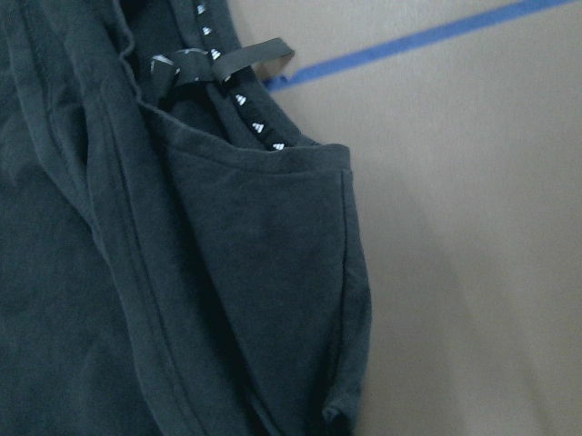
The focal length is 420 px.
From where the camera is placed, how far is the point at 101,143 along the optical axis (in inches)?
9.04

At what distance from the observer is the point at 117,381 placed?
0.243 metres

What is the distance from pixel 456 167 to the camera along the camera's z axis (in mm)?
237

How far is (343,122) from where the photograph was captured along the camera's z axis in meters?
0.253

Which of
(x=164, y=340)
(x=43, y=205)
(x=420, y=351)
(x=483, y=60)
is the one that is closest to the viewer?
(x=164, y=340)

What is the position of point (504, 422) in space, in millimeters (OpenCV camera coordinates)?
(107, 105, 212)

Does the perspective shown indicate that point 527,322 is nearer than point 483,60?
Yes

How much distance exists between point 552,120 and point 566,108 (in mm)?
10

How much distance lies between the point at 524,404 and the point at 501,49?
0.195 meters

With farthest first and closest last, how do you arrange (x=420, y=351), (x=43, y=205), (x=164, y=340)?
(x=43, y=205)
(x=420, y=351)
(x=164, y=340)

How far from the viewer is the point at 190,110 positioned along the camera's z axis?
0.258 metres

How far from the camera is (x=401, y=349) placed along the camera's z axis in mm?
225

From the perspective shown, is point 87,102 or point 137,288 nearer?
point 137,288

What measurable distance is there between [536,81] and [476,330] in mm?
143

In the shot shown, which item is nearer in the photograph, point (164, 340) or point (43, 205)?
point (164, 340)

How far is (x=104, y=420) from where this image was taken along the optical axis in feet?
0.788

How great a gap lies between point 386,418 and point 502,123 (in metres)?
0.173

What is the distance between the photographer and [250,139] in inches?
9.75

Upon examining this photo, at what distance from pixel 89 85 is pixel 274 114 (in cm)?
10.9

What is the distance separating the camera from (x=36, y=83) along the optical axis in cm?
26.7

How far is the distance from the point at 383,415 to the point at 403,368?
0.087 ft

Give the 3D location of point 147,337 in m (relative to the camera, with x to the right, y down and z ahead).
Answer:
(-0.071, 0.059, 0.206)

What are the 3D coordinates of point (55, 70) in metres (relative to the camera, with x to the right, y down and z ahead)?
(-0.150, -0.093, 0.265)
